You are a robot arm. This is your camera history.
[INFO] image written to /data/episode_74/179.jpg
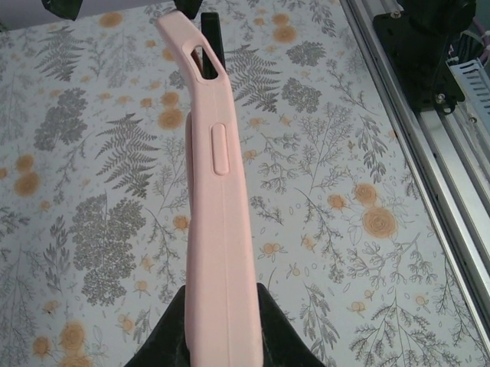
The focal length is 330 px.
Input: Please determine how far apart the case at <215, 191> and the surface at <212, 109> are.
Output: roughly 1.0 inches
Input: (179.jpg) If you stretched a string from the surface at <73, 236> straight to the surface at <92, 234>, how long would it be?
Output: roughly 1.1 inches
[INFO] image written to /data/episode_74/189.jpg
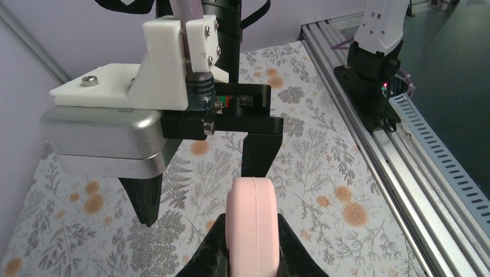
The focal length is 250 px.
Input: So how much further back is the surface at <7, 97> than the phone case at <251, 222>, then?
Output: roughly 19.2 inches
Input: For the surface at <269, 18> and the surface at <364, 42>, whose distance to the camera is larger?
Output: the surface at <269, 18>
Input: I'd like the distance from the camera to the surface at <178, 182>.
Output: roughly 19.9 inches
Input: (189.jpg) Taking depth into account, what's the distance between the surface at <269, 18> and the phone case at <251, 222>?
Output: roughly 29.4 inches
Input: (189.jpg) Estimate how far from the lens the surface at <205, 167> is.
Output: roughly 20.3 inches
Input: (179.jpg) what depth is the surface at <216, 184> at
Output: roughly 2.8 inches
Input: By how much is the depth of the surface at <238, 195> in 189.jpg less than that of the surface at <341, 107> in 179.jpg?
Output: 17.2 inches
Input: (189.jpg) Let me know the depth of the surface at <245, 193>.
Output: roughly 2.7 inches
